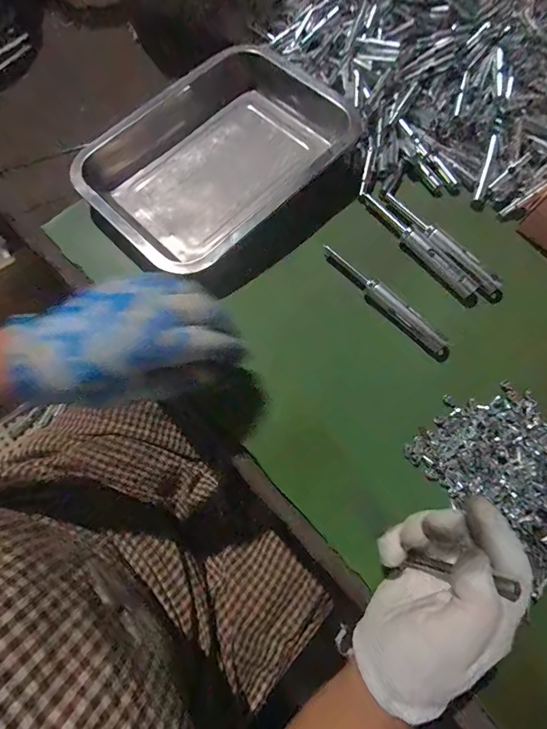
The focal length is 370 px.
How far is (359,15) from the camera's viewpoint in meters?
0.398

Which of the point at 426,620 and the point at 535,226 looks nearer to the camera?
the point at 426,620

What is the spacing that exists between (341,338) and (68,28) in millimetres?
511

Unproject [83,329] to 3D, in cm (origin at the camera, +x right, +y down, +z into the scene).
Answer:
(-11.8, -2.2, 22.8)

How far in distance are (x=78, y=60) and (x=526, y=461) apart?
0.683 metres

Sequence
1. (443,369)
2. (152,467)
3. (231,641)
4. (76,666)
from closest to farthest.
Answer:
(76,666) < (231,641) < (443,369) < (152,467)

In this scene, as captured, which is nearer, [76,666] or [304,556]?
[76,666]

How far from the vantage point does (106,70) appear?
490mm

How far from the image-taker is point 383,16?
391mm

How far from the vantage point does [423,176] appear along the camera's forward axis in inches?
15.20

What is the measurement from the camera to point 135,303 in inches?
9.16

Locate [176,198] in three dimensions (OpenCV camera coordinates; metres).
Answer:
(-0.102, -0.173, 0.383)

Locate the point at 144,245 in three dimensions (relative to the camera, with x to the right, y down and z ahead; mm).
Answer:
(-118, -109, 335)

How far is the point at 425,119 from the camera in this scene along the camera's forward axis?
1.274 feet

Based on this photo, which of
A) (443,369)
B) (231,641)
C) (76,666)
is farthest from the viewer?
(443,369)

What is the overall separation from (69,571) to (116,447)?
21.1 centimetres

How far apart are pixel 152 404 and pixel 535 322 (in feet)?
1.422

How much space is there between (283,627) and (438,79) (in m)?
0.592

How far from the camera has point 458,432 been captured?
0.309m

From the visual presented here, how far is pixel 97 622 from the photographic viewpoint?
0.218 metres

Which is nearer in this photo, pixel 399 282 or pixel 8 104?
pixel 399 282

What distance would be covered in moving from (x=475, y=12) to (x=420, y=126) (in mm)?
120

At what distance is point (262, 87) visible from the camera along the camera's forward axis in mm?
405
